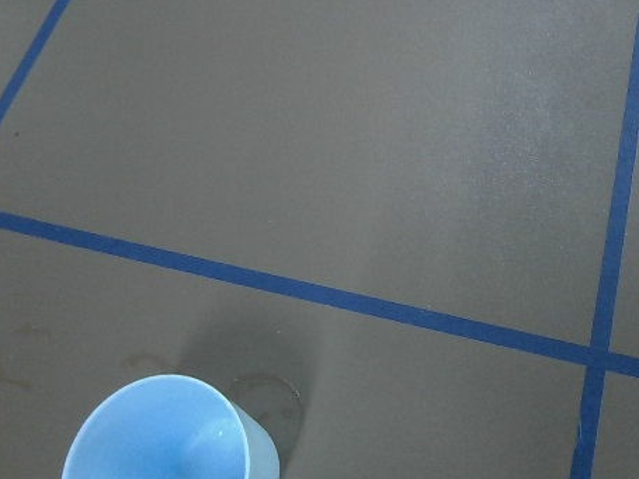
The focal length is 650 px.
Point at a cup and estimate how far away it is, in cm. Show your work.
Position in the image: (169, 458)
Edges: (68, 455), (277, 455)
Size in the image = 277 − 68 = 209 px
Actual size ≈ 9.4 cm
Distance = focal length × actual size ÷ size in the image = 650 × 9.4 ÷ 209 = 29.2 cm
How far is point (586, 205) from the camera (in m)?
0.371
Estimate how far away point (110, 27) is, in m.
0.443
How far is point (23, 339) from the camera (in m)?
0.363
